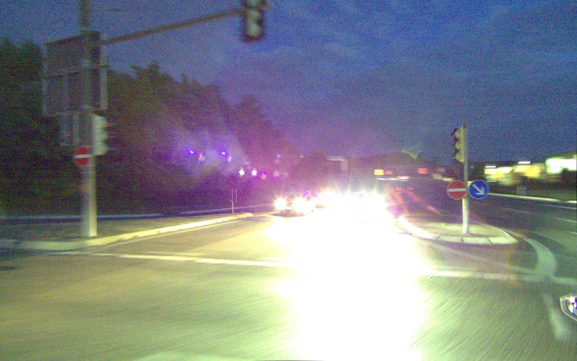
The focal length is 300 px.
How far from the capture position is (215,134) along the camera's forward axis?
113 ft

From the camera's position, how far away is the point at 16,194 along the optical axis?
71.6 ft

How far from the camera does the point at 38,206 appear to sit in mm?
21290

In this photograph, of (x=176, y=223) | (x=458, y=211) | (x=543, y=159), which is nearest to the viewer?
(x=176, y=223)

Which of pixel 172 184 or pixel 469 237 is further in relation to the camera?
pixel 172 184

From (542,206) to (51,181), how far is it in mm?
34507

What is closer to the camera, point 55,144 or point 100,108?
point 100,108

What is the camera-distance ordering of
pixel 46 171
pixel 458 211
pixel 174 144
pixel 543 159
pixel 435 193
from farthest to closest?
pixel 543 159 > pixel 435 193 > pixel 174 144 > pixel 46 171 > pixel 458 211

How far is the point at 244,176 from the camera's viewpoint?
3603 centimetres

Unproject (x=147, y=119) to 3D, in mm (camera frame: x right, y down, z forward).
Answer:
(-16364, -6942, 33832)

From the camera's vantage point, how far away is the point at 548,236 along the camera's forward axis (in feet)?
31.9

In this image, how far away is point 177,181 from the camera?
26445 mm

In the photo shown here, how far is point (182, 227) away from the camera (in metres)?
11.5

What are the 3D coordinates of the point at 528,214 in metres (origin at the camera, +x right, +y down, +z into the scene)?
(13.03, 1.65, 16.21)

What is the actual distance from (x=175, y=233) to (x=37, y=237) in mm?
3810

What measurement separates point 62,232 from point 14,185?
19.6 metres

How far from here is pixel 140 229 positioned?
10.3 m

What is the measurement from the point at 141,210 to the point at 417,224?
20.4 m

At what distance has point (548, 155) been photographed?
3032 inches

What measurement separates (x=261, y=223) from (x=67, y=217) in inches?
535

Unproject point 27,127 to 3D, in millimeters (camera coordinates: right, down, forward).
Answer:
(-18433, -3742, 20746)

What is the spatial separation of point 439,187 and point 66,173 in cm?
4841
